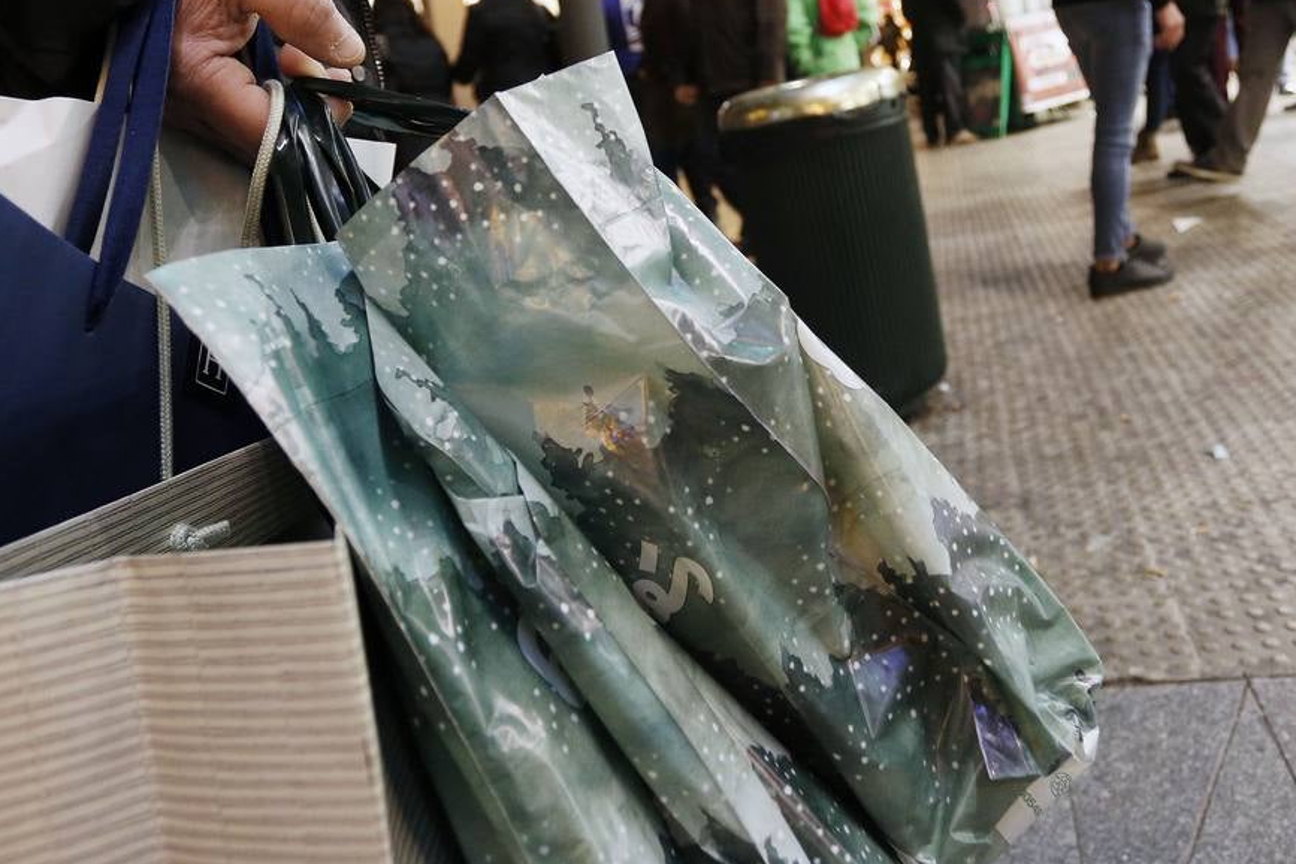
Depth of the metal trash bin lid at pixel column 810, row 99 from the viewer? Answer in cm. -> Looks like 313.6 centimetres.
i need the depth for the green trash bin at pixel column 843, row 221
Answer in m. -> That's 3.207 metres.
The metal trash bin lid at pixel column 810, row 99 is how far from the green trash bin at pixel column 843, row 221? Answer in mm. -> It comes to 302 millimetres.
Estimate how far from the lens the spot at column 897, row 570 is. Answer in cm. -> Depth: 122.5 centimetres.
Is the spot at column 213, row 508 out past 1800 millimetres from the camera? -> No
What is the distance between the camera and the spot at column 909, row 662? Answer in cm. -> Roughly 123.6 centimetres from the viewpoint.
